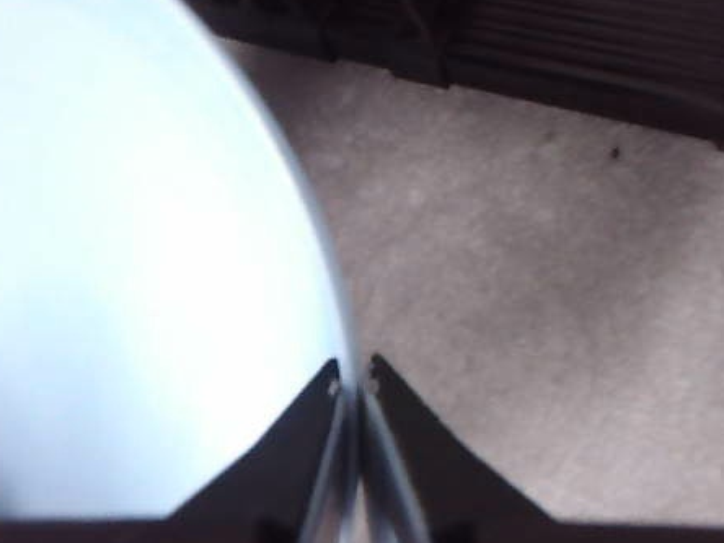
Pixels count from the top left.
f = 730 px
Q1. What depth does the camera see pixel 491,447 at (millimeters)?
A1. 280 millimeters.

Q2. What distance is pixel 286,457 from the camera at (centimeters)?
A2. 9.4 centimeters.

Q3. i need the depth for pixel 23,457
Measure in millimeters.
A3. 194 millimeters.

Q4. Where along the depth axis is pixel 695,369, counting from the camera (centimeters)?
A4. 25.6 centimeters.

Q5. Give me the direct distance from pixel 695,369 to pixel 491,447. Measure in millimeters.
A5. 77 millimeters.

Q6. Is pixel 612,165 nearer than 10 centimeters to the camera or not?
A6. No.

